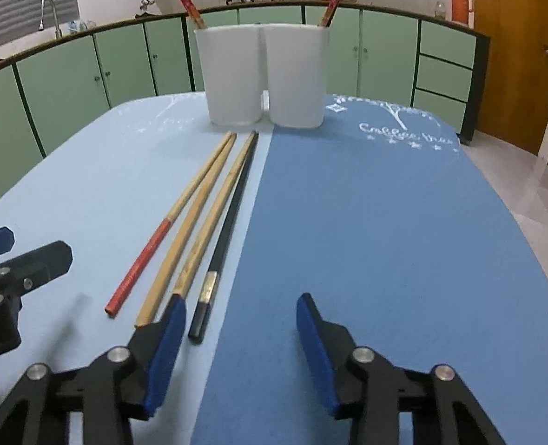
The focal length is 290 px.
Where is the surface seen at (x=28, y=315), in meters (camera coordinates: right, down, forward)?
(-0.155, 0.059, 0.124)

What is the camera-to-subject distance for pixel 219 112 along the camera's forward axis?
1.076 feet

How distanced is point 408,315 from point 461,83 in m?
1.901

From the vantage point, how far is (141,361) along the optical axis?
71mm

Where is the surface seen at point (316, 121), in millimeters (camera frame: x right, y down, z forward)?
(53, -120, 326)

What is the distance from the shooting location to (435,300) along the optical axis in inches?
5.66

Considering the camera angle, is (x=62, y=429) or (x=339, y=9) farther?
(x=339, y=9)

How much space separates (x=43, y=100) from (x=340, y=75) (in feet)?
5.824

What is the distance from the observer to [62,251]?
11.8 centimetres

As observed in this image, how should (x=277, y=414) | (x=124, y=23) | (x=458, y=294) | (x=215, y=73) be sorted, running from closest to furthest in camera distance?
(x=277, y=414) → (x=458, y=294) → (x=215, y=73) → (x=124, y=23)

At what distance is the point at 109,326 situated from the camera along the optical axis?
5.04 inches

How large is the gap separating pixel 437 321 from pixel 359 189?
4.98 inches

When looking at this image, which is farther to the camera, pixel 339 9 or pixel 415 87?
pixel 415 87

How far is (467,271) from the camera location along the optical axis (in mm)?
160

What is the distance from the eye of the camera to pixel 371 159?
0.269 metres

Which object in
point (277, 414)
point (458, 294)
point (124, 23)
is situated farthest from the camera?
point (124, 23)

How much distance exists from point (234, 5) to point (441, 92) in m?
1.506

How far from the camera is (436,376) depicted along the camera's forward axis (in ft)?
0.217

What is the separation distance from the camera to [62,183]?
24.7cm

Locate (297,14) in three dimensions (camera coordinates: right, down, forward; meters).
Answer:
(0.193, -1.356, 1.493)

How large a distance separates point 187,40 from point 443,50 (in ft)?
6.047

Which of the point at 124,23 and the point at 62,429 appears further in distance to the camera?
the point at 124,23

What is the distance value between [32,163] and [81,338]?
59.20 inches
